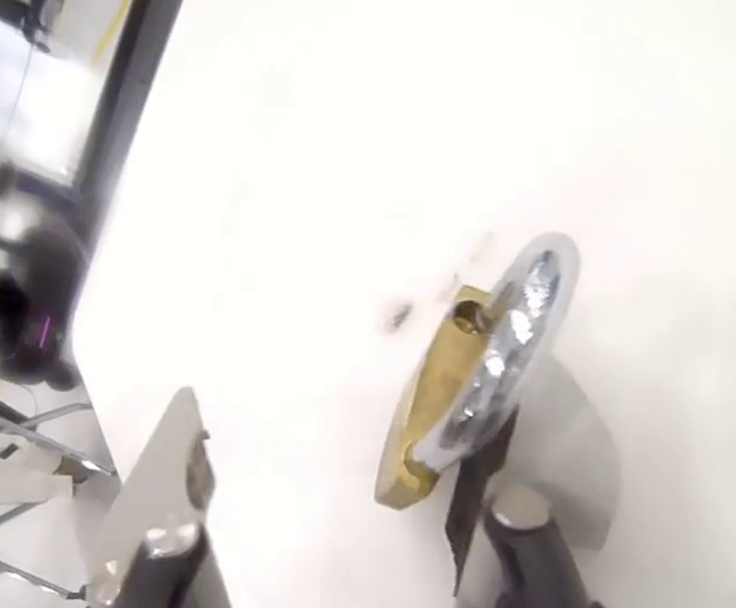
Need to know the nearer one: the point at column 122, row 116 or the point at column 257, row 606.
a) the point at column 122, row 116
b) the point at column 257, row 606
=> b)
Need to know the nearer one: the point at column 186, row 308 or the point at column 360, row 185.
a) the point at column 360, row 185
b) the point at column 186, row 308
=> a)
Need to know the nearer one: the point at column 734, row 53 or the point at column 290, row 475.
a) the point at column 290, row 475
b) the point at column 734, row 53
=> b)
Need depth of the point at column 337, row 142 from the camera.
a) 22cm
b) 11cm
=> a)
If I drew a straight line from the point at column 734, row 53 to the point at column 290, row 475, how long would it be?
a) 36cm
b) 76cm
c) 18cm
=> c)
If I drew a straight line from the point at column 257, row 606 to the point at column 360, row 185, how long would it be?
a) 5cm
b) 30cm
c) 16cm
d) 9cm
=> c)
